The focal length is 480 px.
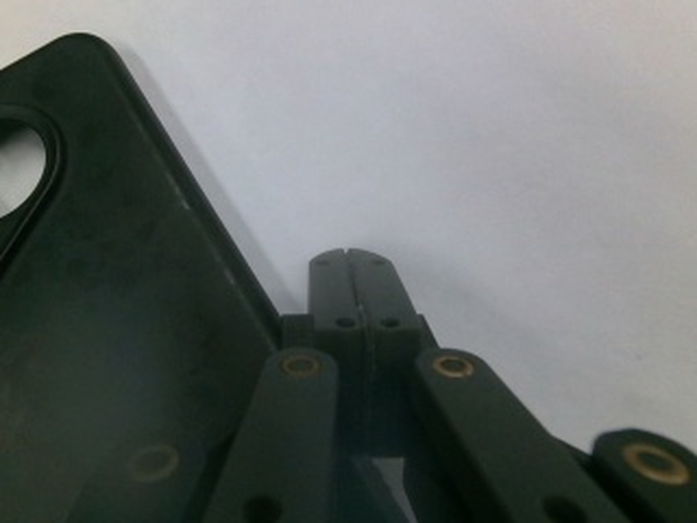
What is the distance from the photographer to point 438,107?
0.13 meters

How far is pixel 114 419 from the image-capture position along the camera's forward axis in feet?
0.28

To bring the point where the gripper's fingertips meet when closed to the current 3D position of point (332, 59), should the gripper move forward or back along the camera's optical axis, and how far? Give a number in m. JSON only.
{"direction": "forward", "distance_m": 0.025}

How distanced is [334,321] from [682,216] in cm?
9.8

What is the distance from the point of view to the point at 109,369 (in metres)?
0.09

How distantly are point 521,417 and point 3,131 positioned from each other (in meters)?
0.15

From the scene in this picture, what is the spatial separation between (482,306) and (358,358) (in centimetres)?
5.1

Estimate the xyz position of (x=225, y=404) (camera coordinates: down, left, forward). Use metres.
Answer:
(0.027, 0.023, 0.087)

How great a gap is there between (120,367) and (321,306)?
4.2cm

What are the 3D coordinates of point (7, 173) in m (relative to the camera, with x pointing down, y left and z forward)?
(-0.026, 0.098, 0.127)

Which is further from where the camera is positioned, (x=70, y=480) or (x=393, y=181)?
(x=393, y=181)

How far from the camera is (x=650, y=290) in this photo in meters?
0.12

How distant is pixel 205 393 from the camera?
0.09 meters

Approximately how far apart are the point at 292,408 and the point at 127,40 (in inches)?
5.27

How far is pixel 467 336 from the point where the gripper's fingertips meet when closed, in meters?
0.03

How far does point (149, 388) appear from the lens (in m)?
0.09

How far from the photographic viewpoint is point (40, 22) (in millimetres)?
143

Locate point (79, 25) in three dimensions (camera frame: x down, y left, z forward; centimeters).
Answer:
(-7.6, 8.6, 14.3)

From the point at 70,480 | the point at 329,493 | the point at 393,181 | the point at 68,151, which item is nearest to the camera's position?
the point at 329,493

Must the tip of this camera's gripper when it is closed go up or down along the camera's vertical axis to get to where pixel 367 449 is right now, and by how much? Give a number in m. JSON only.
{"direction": "down", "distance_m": 0.025}

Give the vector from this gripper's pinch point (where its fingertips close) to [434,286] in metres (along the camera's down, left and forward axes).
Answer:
(0.000, -0.023, 0.006)

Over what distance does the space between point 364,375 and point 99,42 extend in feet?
0.39

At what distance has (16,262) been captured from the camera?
0.309 ft

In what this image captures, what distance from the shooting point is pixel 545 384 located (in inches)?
4.41

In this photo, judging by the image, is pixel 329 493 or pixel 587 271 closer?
pixel 329 493

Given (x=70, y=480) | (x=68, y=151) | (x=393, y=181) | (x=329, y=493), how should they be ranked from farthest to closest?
(x=393, y=181)
(x=68, y=151)
(x=70, y=480)
(x=329, y=493)

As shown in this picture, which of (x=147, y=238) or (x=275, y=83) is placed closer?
(x=147, y=238)
